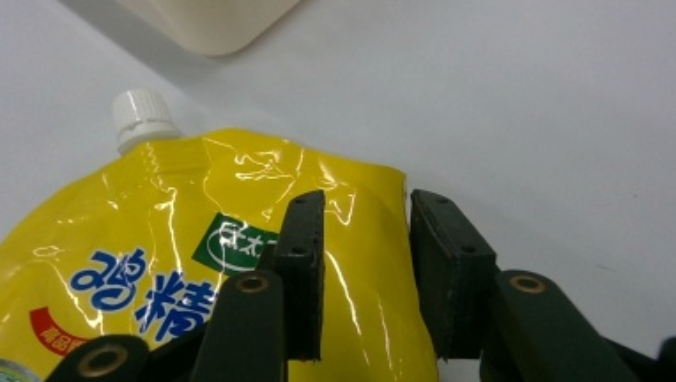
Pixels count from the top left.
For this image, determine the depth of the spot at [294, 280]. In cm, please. 7 centimeters
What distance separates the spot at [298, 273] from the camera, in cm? 7 centimeters
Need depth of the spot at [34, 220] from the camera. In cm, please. 13 centimeters
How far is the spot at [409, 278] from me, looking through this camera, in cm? 9 centimeters
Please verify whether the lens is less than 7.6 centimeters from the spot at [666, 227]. No
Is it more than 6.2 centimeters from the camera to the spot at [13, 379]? Yes
